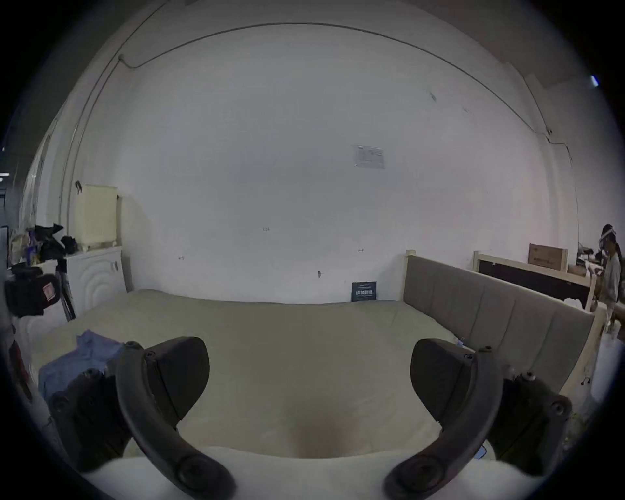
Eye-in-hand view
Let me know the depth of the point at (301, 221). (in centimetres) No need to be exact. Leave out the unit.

113

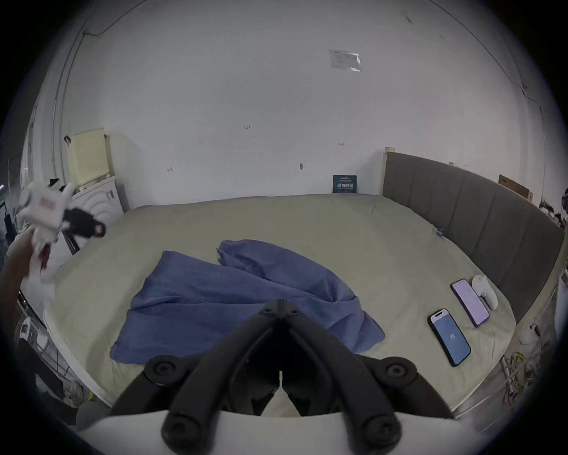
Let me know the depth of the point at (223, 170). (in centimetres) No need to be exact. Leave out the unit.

106

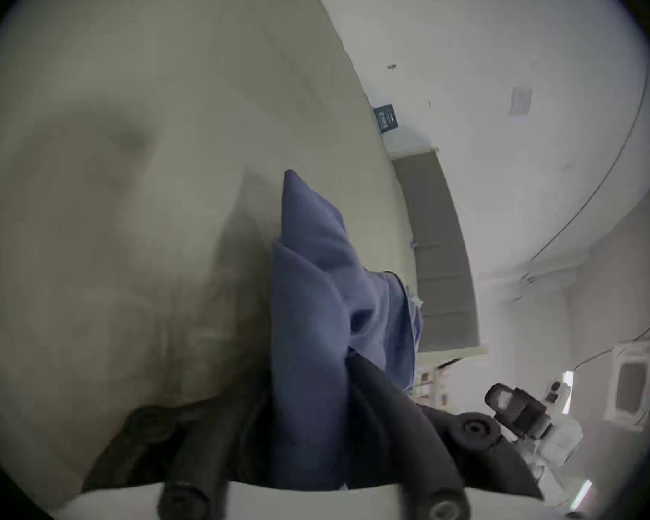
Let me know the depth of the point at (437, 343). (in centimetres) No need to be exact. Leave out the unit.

83

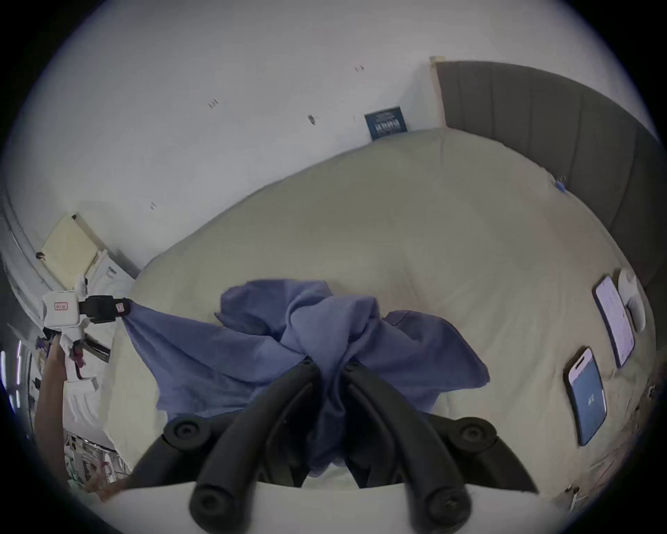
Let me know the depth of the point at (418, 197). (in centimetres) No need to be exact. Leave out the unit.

40

